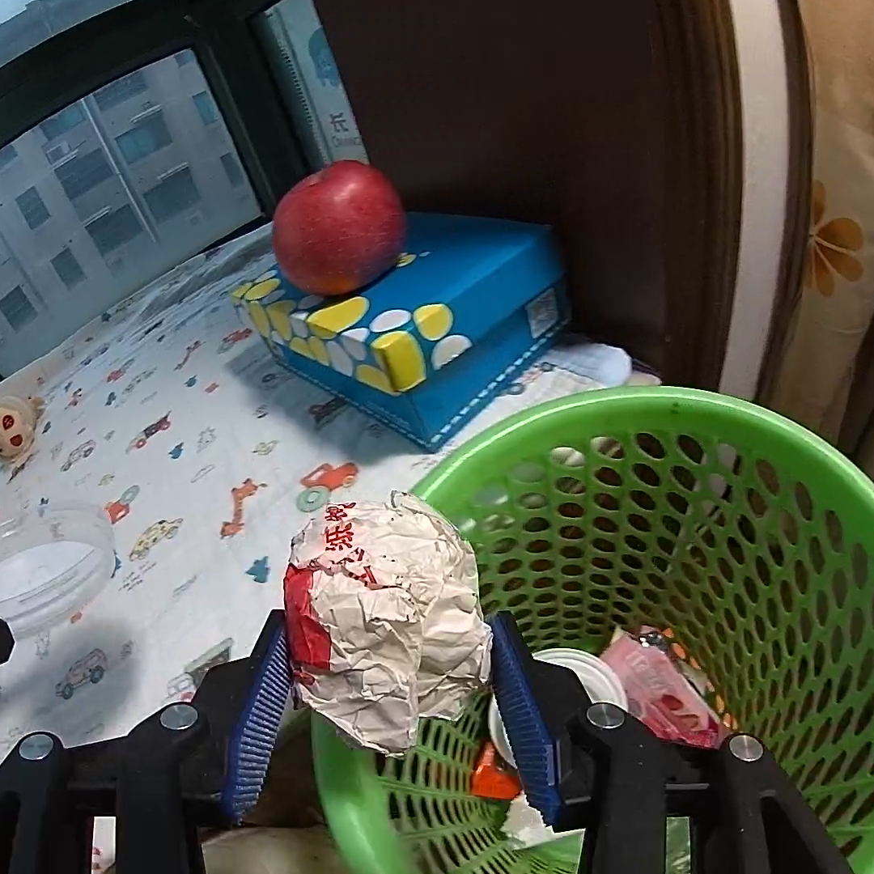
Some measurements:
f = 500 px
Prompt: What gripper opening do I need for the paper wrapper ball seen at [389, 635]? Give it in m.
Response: 0.042 m wide.

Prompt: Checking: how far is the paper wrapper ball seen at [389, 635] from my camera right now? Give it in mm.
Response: Somewhere near 97 mm.

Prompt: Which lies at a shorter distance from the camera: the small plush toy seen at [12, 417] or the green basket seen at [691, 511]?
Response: It looks like the green basket is nearer.

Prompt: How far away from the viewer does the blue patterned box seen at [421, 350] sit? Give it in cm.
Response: The camera is 25.4 cm from the blue patterned box seen at [421, 350].

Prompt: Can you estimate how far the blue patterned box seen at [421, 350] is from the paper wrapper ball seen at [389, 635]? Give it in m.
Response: Estimated: 0.190 m.

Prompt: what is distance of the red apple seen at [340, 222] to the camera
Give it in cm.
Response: Somewhere near 25.5 cm.

